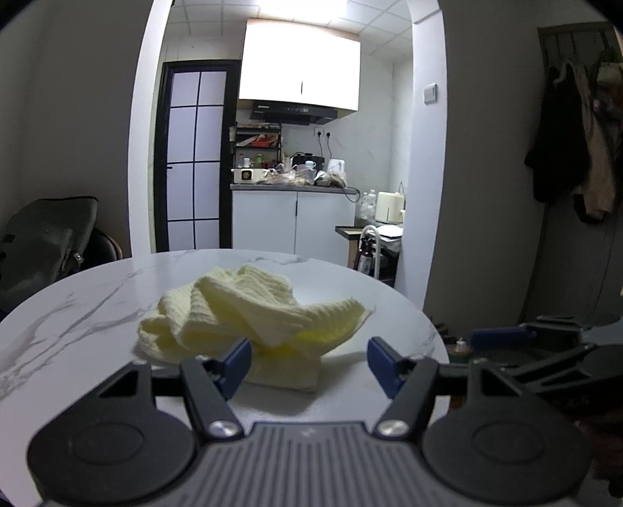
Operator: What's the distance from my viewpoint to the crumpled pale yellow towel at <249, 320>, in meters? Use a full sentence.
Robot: The estimated depth of the crumpled pale yellow towel at <249, 320> from the camera is 0.220 meters.
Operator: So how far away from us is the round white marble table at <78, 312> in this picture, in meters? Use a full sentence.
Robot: Seen from the camera, the round white marble table at <78, 312> lies at a depth of 0.270 meters.
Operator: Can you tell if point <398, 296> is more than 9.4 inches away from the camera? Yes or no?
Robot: yes
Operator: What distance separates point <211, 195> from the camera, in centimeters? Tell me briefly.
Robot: From the lens, point <211, 195> is about 244.7 centimeters away.
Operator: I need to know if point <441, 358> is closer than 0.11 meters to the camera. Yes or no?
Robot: no
